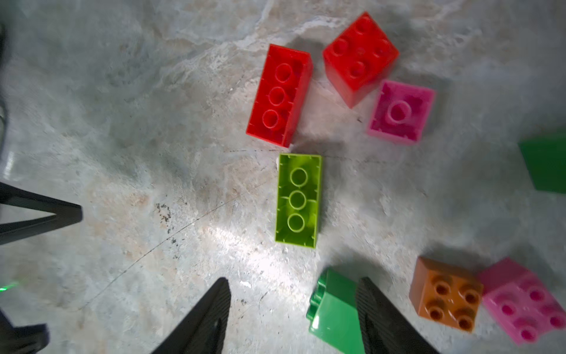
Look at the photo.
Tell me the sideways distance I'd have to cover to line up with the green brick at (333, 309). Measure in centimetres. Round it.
right by 3cm

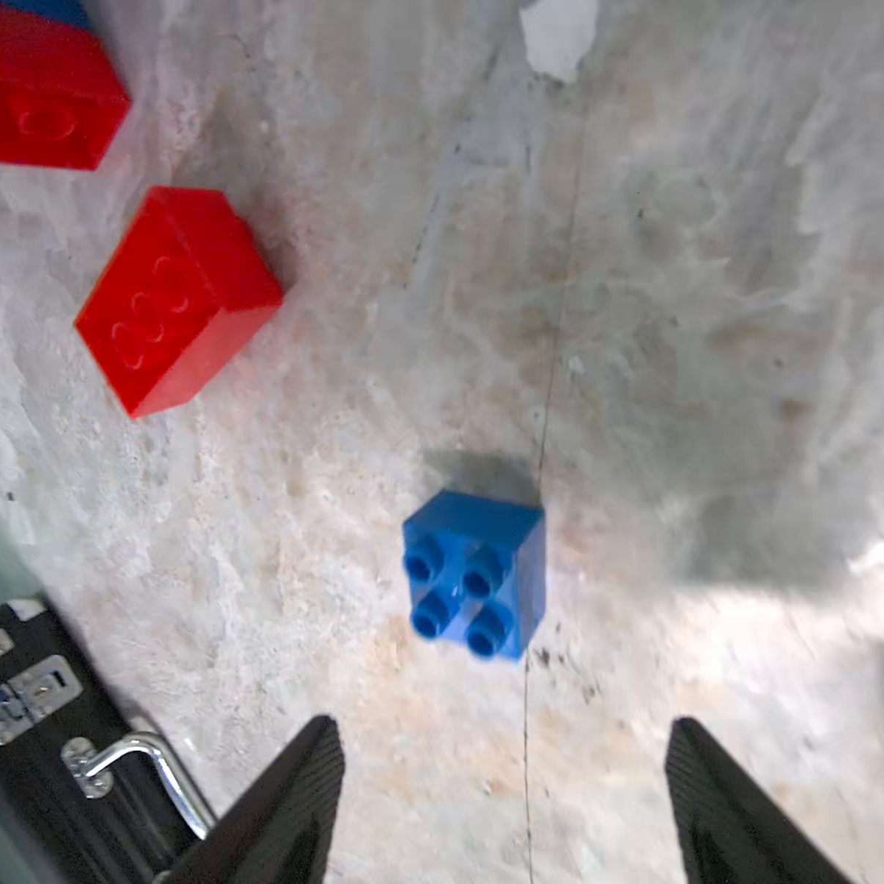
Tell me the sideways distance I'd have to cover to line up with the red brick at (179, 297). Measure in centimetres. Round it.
left by 8cm

